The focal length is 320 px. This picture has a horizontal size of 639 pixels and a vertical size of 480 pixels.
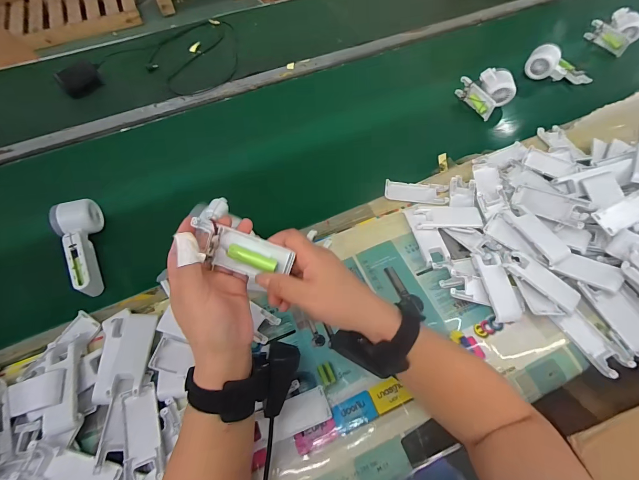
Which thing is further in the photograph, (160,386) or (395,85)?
(395,85)

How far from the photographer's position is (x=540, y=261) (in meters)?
0.463

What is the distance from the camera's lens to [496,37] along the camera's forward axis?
105.9 centimetres

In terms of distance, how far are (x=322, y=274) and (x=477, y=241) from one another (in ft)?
1.034

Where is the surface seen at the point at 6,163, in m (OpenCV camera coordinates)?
(-0.634, -0.155, 0.659)

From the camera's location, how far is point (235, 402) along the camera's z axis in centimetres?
28.5

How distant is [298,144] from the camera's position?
3.711ft

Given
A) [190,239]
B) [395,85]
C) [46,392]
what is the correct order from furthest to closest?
[395,85] → [46,392] → [190,239]

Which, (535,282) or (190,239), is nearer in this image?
(190,239)

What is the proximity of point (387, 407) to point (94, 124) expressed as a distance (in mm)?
795

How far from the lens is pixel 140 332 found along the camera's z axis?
0.428 meters

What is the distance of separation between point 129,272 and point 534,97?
1.035 metres

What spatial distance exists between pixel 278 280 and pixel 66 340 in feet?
1.120

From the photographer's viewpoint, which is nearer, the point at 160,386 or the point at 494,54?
the point at 160,386

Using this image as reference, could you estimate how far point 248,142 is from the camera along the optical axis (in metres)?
0.996

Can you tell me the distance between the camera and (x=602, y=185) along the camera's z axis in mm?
472

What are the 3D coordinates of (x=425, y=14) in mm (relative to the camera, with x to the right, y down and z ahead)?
(346, -731, 1057)

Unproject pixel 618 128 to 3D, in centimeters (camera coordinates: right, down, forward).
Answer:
(56.7, -21.1, 61.6)

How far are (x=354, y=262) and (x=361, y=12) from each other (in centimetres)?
94.8

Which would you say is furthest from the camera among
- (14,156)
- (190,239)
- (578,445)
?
(14,156)

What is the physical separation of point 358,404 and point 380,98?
3.526ft

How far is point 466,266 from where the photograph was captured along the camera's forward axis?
18.84 inches

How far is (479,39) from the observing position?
1.077 meters
